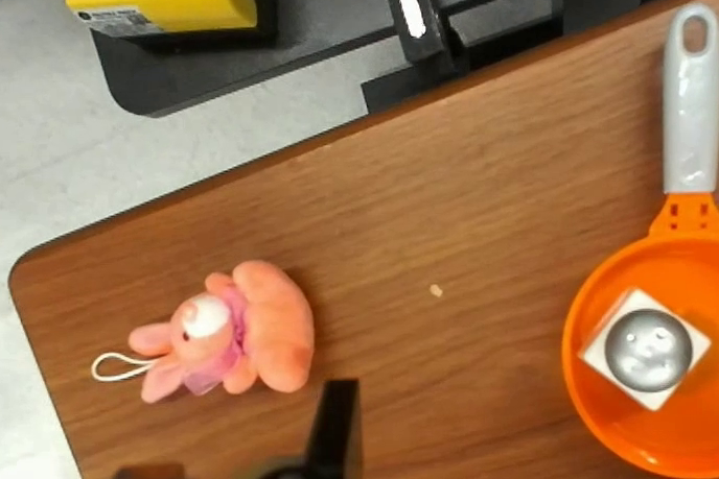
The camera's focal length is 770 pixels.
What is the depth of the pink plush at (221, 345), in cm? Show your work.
True size ≈ 4.6 cm
Edges: (216, 274), (225, 388)
Size in pixels = √((225 - 216)² + (388 - 274)²) = 114 px
Depth = focal length · true size / size in pixels = 770 · 4.6 / 114 = 31.1 cm
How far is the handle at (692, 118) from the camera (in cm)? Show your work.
True size ≈ 6.3 cm
Edges: (692, 3), (692, 192)
Size in pixels = 192 - 3 = 189 px
Depth = focal length · true size / size in pixels = 770 · 6.3 / 189 = 25.7 cm
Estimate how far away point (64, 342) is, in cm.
34.8
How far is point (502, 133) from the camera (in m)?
0.30
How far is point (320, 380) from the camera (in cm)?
33.1
